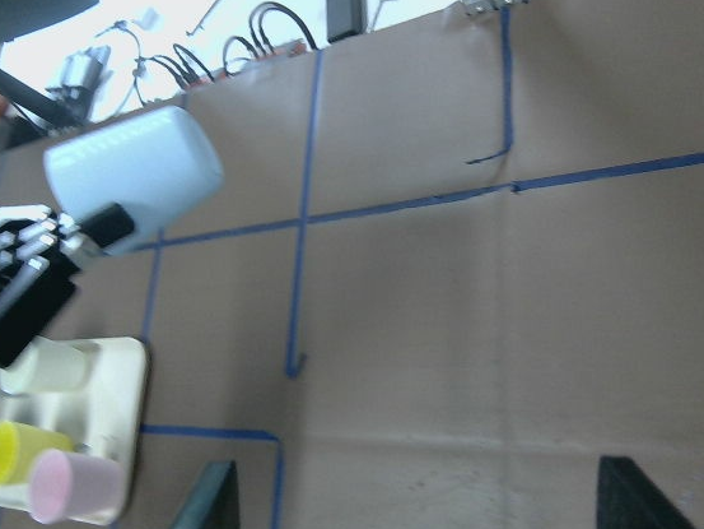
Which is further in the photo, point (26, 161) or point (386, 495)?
point (26, 161)

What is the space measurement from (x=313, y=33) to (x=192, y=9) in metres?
0.324

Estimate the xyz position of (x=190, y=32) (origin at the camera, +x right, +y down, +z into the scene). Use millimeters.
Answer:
(-280, -402, 1032)

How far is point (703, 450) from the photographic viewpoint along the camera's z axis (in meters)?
0.427

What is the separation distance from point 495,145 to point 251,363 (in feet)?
1.171

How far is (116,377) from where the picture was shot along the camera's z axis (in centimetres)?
78.5

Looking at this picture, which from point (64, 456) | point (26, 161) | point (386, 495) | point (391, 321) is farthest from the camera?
point (26, 161)

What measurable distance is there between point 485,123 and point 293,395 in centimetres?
34.8

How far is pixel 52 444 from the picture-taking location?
2.510ft

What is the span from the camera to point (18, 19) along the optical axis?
3.372 ft

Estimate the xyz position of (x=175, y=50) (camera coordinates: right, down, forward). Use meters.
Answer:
(-0.299, -0.362, 1.007)

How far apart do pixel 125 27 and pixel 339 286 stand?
84.5cm

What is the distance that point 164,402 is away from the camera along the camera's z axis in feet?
2.391

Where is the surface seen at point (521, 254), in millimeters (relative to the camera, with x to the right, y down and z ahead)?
(157, -9, 544)

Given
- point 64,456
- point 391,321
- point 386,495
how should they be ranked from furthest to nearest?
point 64,456
point 391,321
point 386,495

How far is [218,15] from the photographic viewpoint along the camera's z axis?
40.46 inches

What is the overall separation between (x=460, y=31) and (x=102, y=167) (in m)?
0.442

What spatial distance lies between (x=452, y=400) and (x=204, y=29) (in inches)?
31.88

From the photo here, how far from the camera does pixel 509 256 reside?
1.801 feet

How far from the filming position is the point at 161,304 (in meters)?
0.783

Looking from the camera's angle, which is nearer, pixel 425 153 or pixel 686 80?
pixel 686 80

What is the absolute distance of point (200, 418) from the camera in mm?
692

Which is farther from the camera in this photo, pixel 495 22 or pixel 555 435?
pixel 495 22
